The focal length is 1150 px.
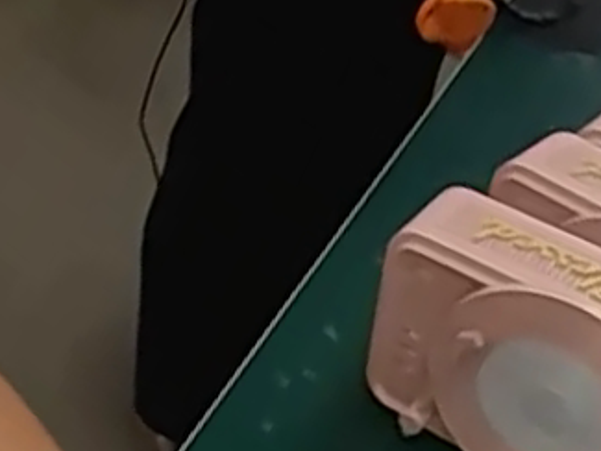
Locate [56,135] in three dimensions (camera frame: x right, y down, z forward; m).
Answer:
(-0.463, -0.170, 2.166)

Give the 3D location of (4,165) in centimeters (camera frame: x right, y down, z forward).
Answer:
(-57.5, -11.7, 221.7)

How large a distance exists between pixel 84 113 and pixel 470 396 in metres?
1.747

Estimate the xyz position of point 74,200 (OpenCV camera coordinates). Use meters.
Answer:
(-0.425, -0.047, 2.151)

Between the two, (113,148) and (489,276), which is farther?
(113,148)

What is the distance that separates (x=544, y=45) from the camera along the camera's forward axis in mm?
839

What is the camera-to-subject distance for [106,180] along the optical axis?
2115 mm

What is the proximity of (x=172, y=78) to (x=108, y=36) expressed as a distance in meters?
1.031

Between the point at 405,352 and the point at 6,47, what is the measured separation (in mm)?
1914

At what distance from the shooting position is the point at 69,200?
2.159 meters

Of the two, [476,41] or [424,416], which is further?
[476,41]

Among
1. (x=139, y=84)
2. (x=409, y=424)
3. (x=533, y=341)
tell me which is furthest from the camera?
(x=139, y=84)

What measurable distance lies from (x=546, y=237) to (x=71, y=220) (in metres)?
1.783

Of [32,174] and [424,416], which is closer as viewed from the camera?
[424,416]

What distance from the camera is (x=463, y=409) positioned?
47.7 centimetres

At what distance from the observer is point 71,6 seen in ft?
7.371

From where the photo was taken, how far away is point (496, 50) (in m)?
0.859

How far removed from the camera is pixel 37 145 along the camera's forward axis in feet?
7.211

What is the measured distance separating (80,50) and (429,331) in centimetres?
181.4

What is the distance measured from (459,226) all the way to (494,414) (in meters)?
0.078

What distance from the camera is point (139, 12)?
85.69 inches

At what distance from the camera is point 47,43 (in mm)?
2218

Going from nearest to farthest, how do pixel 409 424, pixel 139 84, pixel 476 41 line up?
pixel 409 424
pixel 476 41
pixel 139 84
